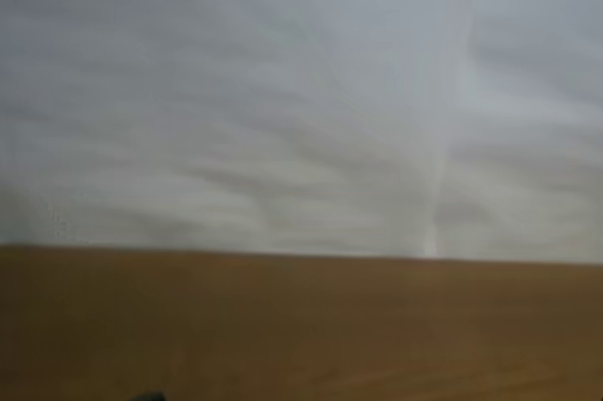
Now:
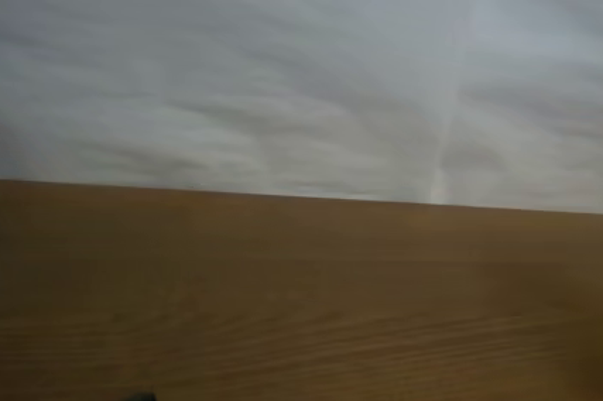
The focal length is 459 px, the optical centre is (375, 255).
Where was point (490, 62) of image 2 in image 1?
[477, 126]
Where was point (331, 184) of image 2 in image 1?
[328, 242]
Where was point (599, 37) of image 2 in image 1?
[578, 101]
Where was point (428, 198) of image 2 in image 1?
[422, 253]
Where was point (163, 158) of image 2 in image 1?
[166, 221]
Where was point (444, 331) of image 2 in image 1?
[438, 389]
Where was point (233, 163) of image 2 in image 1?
[234, 224]
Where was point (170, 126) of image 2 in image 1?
[174, 191]
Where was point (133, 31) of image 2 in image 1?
[142, 106]
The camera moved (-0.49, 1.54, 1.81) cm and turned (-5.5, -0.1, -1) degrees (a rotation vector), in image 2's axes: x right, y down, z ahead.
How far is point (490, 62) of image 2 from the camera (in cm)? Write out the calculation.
Same point in image 1: (477, 126)
Lens distortion: small
With the camera's turn undone = (477, 126) rotated by (5.5, 0.1, 1) degrees = (484, 79)
Parallax in y = 79 − 62 = 17 px
Pixels from centre = 79 − 255 = -176 px
Depth = (focal length × move down − pixels from centre × move ahead) / parallax = (459 × 1.54 − (-176) × 1.81) / 17 = (706.86 − (-318.56)) / 17 = 1025.42 / 17 = 60.3 cm
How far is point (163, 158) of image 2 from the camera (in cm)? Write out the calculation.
Same point in image 1: (166, 221)
Lens distortion: small
With the camera's turn undone = (166, 221) rotated by (5.5, 0.1, 1) degrees = (165, 173)
Parallax in y = 173 − 158 = 15 px
Pixels from centre = 173 − 255 = -82 px
Depth = (focal length × move down − pixels from centre × move ahead) / parallax = (459 × 1.54 − (-82) × 1.81) / 15 = (706.86 − (-148.42)) / 15 = 855.28 / 15 = 57.0 cm
